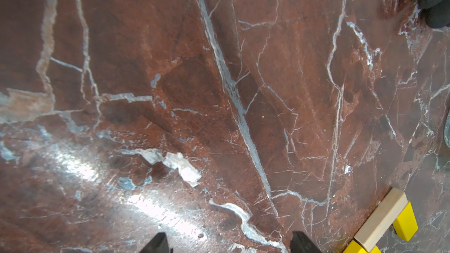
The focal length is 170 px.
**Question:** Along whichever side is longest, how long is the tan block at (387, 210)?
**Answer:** 3.6 inches

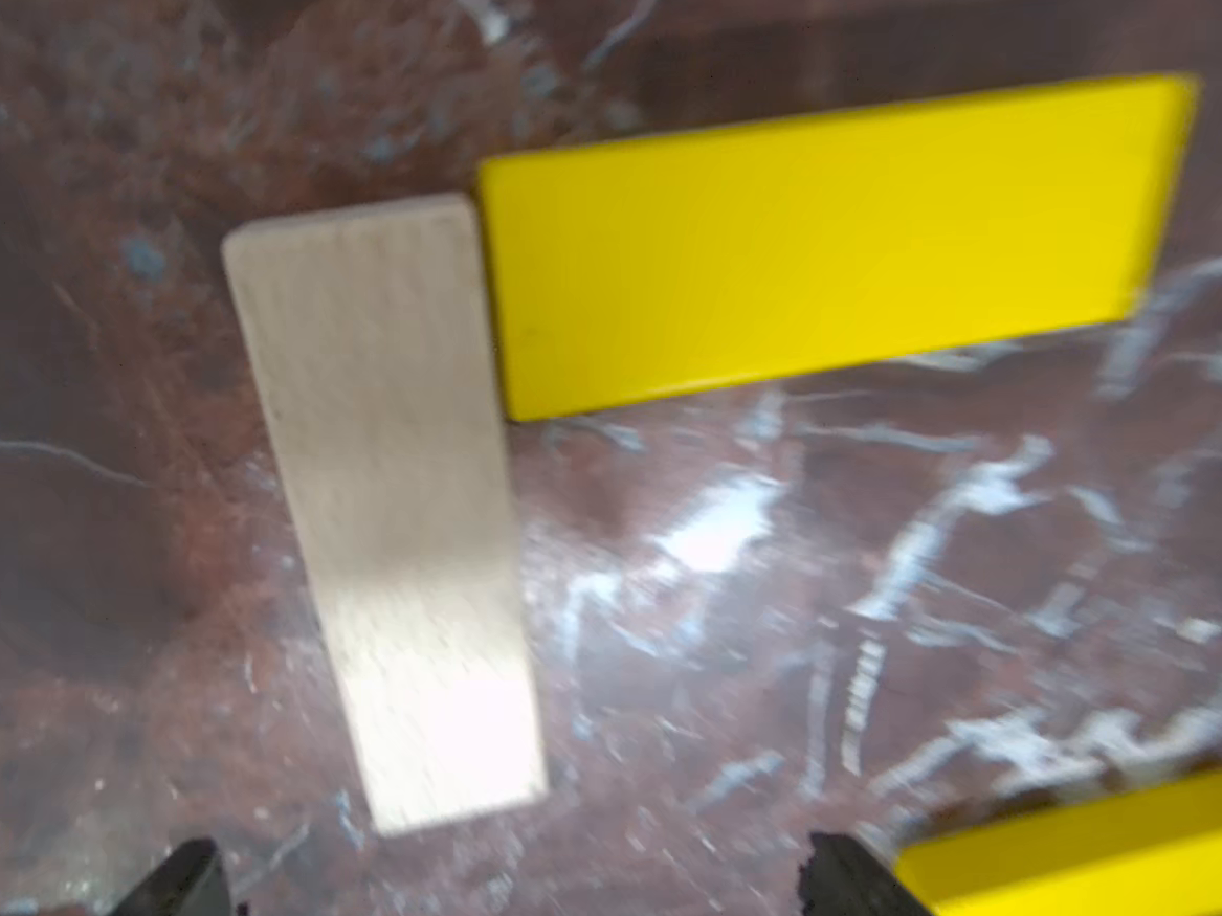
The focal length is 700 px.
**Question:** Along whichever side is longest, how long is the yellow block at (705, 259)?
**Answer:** 3.6 inches

